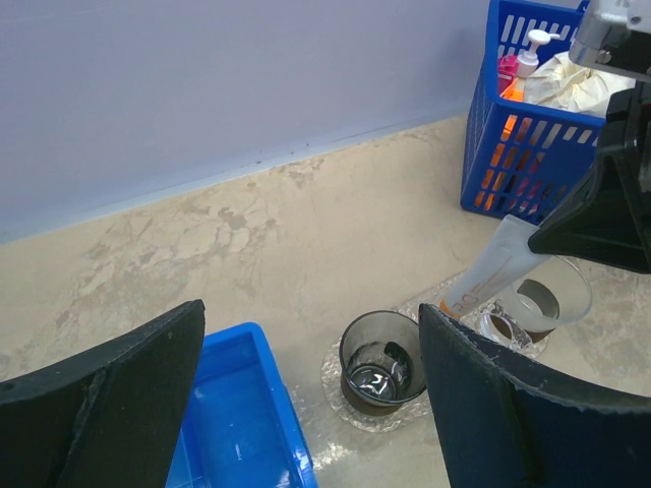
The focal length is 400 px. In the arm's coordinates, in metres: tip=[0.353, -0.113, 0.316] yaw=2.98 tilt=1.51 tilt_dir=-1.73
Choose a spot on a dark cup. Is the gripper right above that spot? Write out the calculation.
Dark cup: pixel (382, 376)
Where the gripper would land: (312, 462)
Error right in the image ≈ 0.069 m
Error up in the image ≈ 0.073 m
Image right, in the arm's axes = (cos(yaw), sin(yaw)) = (cos(2.98), sin(2.98)) = (-0.987, 0.161)
Image up, in the arm's axes = (-sin(yaw), cos(yaw)) = (-0.161, -0.987)
Move = error right × image right + error up × image up = 0.069 × (-0.987, 0.161) + 0.073 × (-0.161, -0.987) = (-0.080, -0.061) m
New position = tip + move = (0.353, -0.113) + (-0.080, -0.061) = (0.273, -0.174) m
Length of the move = √((-0.080)² + (-0.061)²) = 0.101 m
Lined up (within 0.02 m)? 0.101 ≥ 0.02, so no
